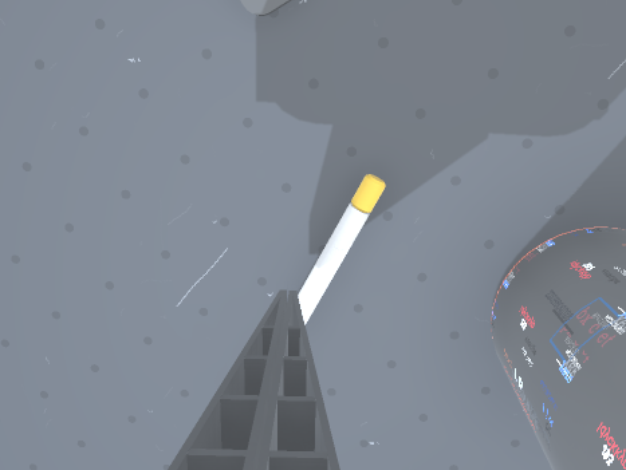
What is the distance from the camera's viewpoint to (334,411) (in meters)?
0.232

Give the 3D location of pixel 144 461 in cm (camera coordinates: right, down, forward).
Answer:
(-7.5, 10.0, 24.7)

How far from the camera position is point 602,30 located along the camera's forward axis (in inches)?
7.02

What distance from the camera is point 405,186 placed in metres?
0.200

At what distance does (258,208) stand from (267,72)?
0.050 meters

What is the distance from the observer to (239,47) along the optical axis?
189 millimetres

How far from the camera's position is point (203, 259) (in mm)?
215

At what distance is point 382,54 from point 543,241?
0.300 ft

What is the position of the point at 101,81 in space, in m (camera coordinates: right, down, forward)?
(-0.078, -0.057, 0.197)

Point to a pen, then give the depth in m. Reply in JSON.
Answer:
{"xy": [339, 243], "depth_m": 0.200}

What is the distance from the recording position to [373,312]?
0.710ft

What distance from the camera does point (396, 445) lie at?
23.4 centimetres

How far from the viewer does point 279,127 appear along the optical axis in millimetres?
197
